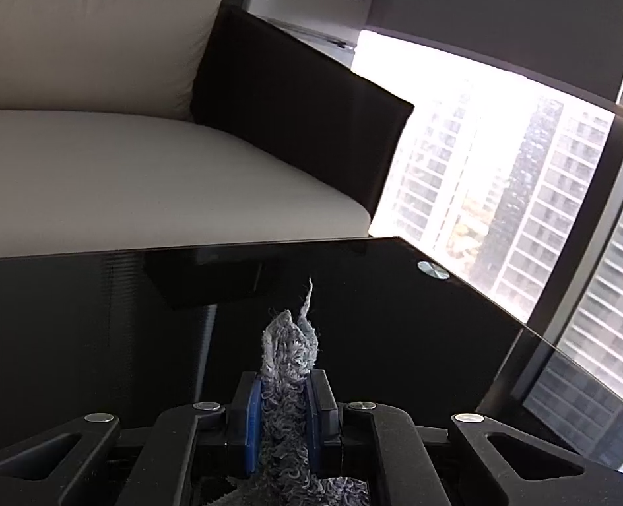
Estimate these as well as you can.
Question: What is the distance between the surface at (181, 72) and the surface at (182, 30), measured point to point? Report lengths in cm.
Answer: 10.5 centimetres.

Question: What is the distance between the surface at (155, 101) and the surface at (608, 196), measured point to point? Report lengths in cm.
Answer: 112.6 centimetres.

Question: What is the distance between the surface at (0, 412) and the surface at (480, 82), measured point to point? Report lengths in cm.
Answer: 138.9 centimetres.

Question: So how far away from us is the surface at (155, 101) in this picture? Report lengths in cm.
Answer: 108.3 centimetres.

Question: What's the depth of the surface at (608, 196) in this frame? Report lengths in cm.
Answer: 107.0 centimetres.

